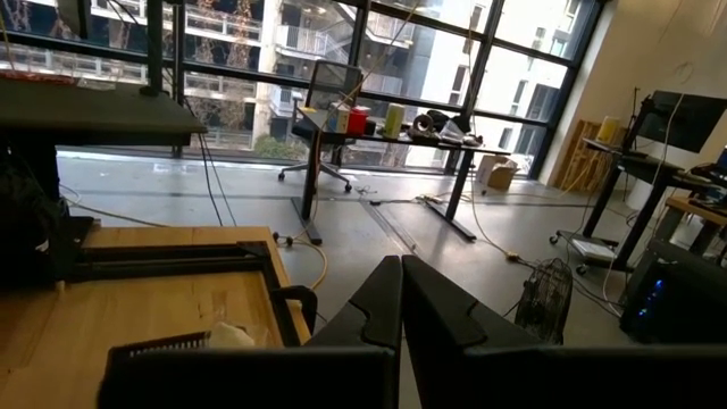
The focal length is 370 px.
[request] How far away from the viewer does pixel x=566, y=228 sit in metres? Roughly is fine. Number only.
[reply] 3.8
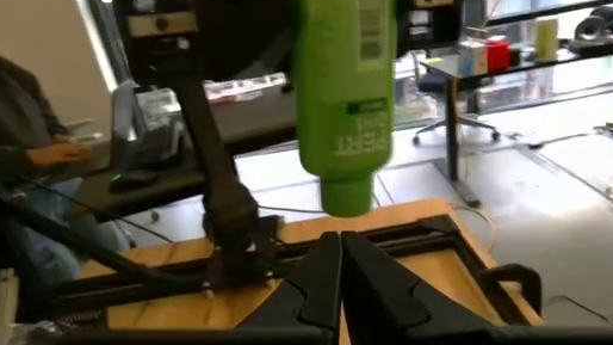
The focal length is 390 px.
[request] How far away from the viewer does pixel x=552, y=214 sit in metres? Roughly is fine. Number only.
[reply] 2.1
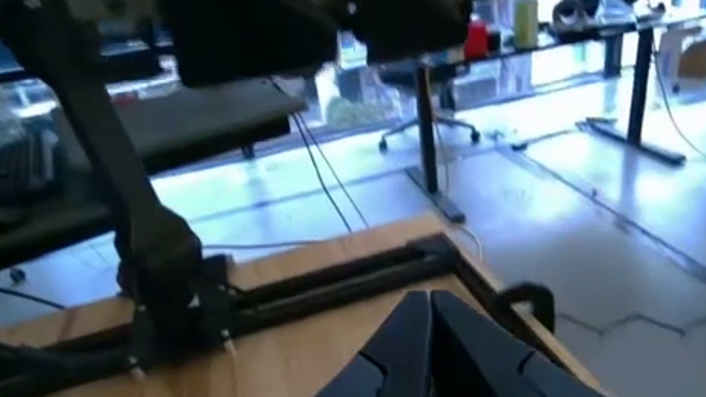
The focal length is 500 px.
[request] How far away from the viewer does pixel x=220, y=80 sit in metres? Roughly is fine. Number only.
[reply] 0.2
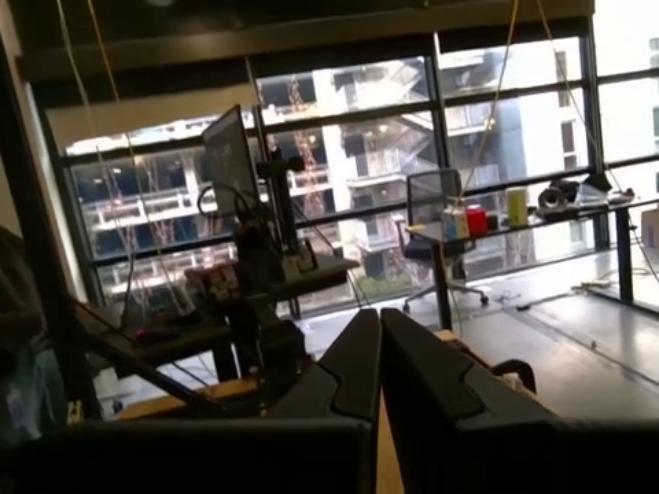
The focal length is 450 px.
[request] How far away from the viewer does pixel x=63, y=69 sit in metres? Roughly is fine. Number only.
[reply] 3.3
